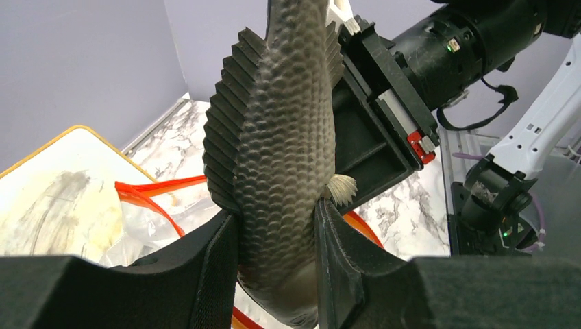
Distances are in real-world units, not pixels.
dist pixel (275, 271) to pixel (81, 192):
46 cm
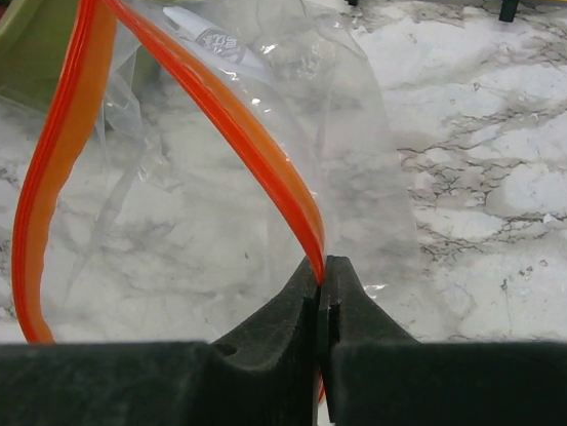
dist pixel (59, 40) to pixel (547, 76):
41 cm
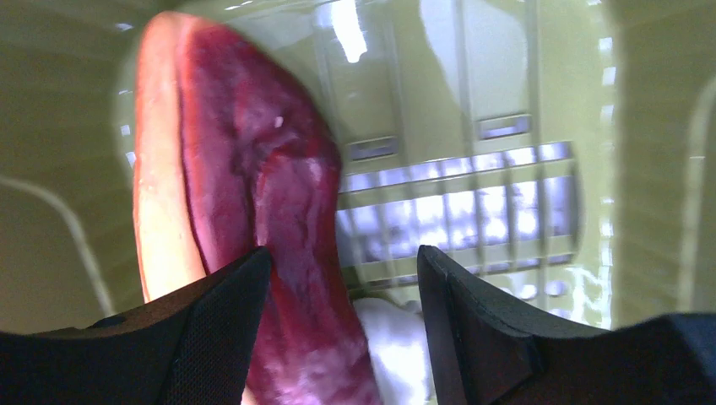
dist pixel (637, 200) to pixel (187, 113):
20 cm
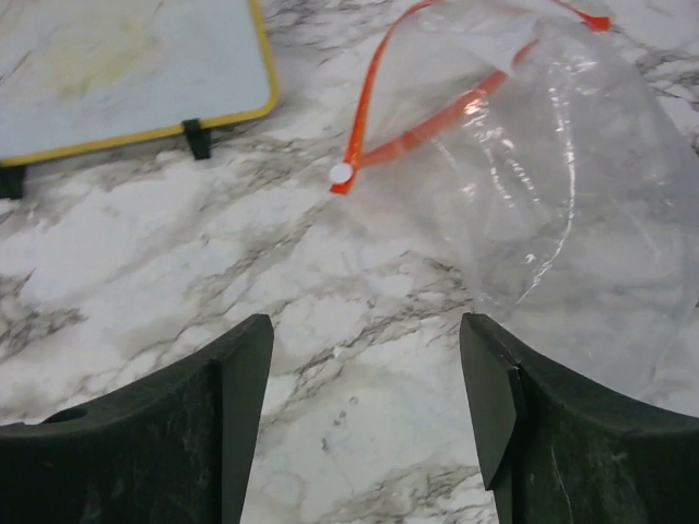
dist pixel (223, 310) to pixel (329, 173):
13 cm
